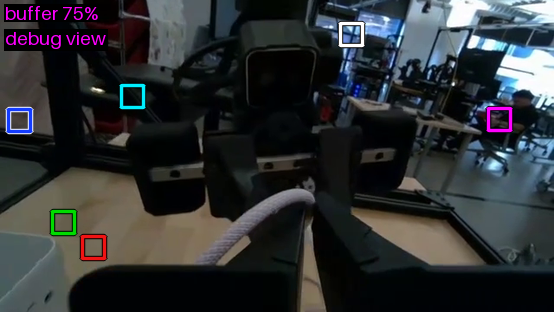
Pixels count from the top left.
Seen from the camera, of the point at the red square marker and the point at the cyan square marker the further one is the point at the cyan square marker.
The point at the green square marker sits 36.9 centimeters from the camera.
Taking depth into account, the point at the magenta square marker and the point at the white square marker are 248.1 centimeters apart.
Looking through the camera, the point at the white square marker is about 444.8 centimeters away.
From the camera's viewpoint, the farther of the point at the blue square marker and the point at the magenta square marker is the point at the magenta square marker.
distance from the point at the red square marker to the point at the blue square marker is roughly 213.0 centimeters
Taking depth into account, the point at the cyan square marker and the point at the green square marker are 21.1 centimeters apart.
